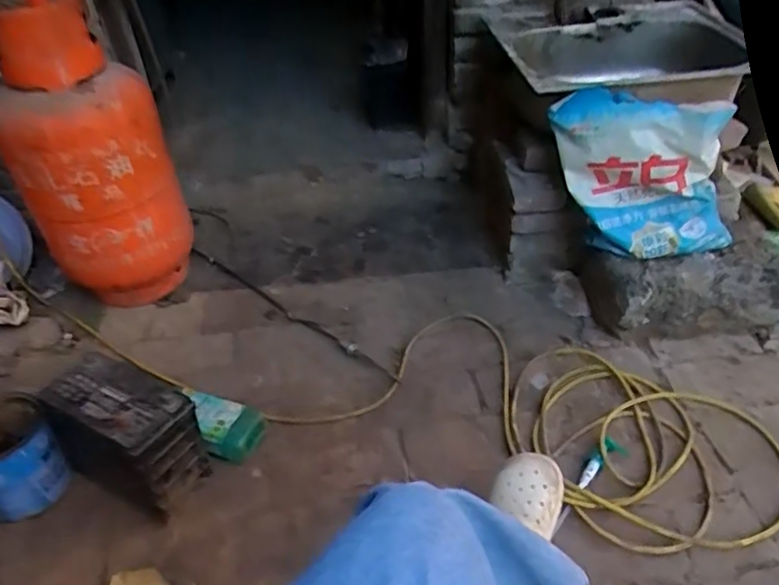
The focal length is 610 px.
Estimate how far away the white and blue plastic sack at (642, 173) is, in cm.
115.1
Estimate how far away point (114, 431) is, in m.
0.97
